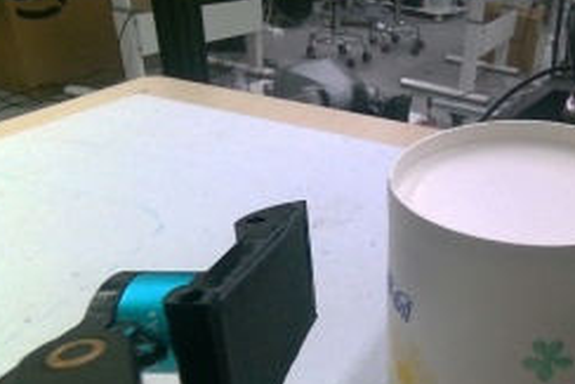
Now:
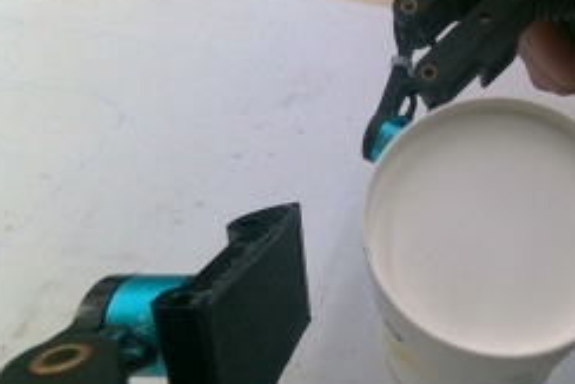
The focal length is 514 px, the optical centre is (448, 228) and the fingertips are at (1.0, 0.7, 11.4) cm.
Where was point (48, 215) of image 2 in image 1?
[68, 311]
